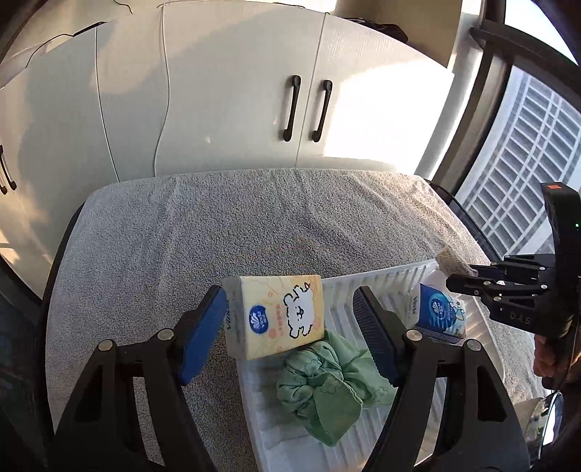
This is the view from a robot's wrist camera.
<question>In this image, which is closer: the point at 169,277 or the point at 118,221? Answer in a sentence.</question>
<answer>The point at 169,277 is closer to the camera.</answer>
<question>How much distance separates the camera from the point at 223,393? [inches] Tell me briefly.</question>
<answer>Estimated at 5.5in.</answer>
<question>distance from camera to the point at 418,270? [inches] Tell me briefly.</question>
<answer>8.8in.</answer>
